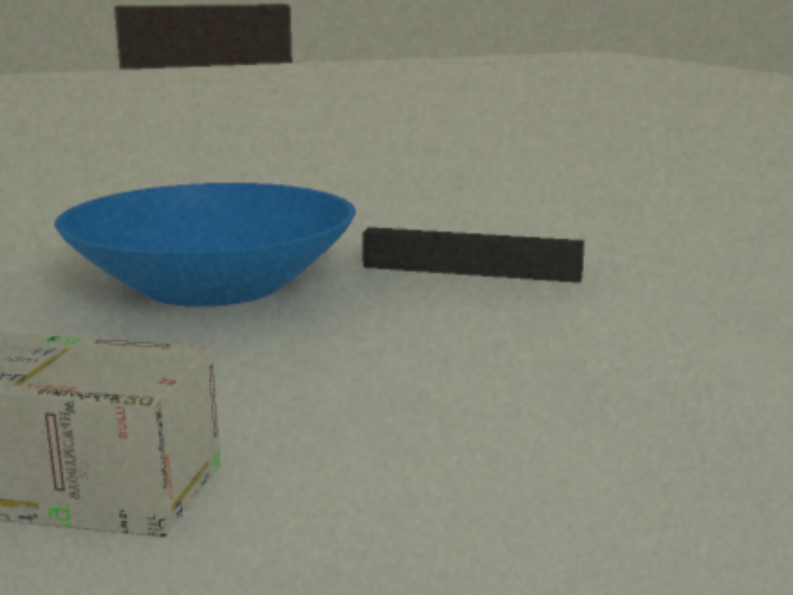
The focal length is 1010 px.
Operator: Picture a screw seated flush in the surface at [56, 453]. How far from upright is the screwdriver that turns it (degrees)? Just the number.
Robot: 90
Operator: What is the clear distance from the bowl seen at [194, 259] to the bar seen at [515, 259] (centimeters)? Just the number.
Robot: 1.2
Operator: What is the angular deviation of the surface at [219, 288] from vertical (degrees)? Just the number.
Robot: 49
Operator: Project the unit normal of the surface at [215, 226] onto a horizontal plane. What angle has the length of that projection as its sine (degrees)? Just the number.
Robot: 42
